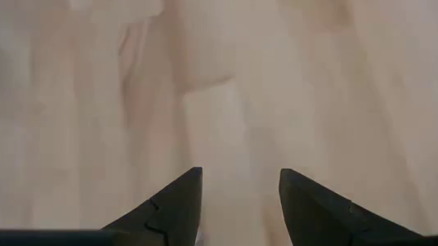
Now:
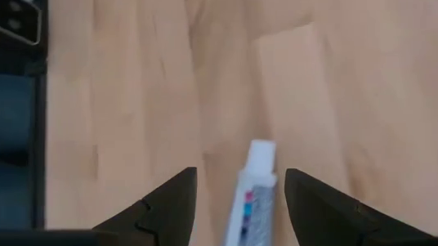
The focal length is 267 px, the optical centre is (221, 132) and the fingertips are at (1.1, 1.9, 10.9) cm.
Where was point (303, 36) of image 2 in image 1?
[225, 92]
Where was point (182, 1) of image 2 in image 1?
[116, 57]
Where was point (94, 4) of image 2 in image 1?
[31, 55]
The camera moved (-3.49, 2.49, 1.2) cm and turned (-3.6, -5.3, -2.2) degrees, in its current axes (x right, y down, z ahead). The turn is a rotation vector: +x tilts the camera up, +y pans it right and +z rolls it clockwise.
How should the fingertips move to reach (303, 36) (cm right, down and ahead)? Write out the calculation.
Same point in image 1: (225, 92)
Lens distortion: small
Corrected for the turn = (225, 92) rotated by (3.6, 5.3, 2.2) degrees = (252, 75)
Disparity in x = 252 − 303 = -51 px
Pixels from centre = 252 − 221 = 31 px
Depth = (focal length × move right − pixels from centre × move ahead) ÷ disparity = (267 × (-3.49) − 31 × 1.2) ÷ (-51) = (-931.83 − 37.2) ÷ (-51) = -969.03 ÷ (-51) = 19.0 cm
Right of the camera = (x − centre x) × depth ÷ focal length = (303 − 221) × 19.0 ÷ 267 = 5.8 cm
Down from the camera = (y − centre y) × depth ÷ focal length = (36 − 132) × 19.0 ÷ 267 = -6.8 cm
From the fingertips = (right, down, depth) − fingertips = (5.8, -6.8, 19.0) − (1.1, 1.9, 10.9) = (4.7, -8.7, 8.1) cm
Is that point where the fingertips would close? no
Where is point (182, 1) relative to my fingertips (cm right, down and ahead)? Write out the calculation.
Same point in image 1: (116, 57)
Lens distortion: small
Corrected for the turn = (116, 57) rotated by (3.6, 5.3, 2.2) degrees = (145, 38)
Disparity in x = 145 − 182 = -37 px
Pixels from centre = 145 − 221 = -76 px
Depth = (focal length × move right − pixels from centre × move ahead) ÷ disparity = (267 × (-3.49) − (-76) × 1.2) ÷ (-37) = (-931.83 − (-91.2)) ÷ (-37) = -840.63 ÷ (-37) = 22.7 cm
Right of the camera ≈ -3.3 cm
Down from the camera ≈ -11.3 cm
From the fingertips = (right, down, depth) − fingertips = (-3.3, -11.3, 22.7) − (1.1, 1.9, 10.9) = (-4.4, -13.2, 11.8) cm
Is that point where the fingertips would close? no
